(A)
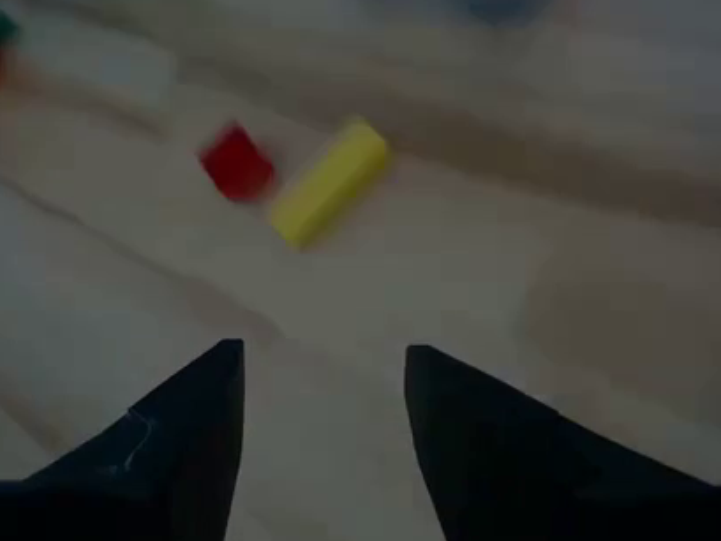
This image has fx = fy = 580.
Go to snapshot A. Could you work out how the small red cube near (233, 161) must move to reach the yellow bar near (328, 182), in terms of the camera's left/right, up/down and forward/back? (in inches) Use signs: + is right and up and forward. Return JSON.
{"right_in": 2.0, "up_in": -0.6, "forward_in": -0.8}

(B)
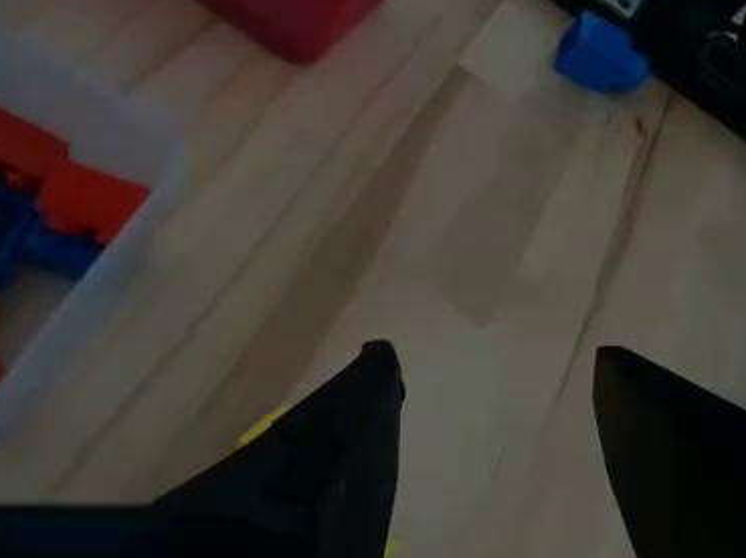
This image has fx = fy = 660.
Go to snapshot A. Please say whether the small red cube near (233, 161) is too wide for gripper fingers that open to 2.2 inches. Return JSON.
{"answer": false}

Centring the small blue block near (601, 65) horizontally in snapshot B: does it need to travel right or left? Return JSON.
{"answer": "left"}

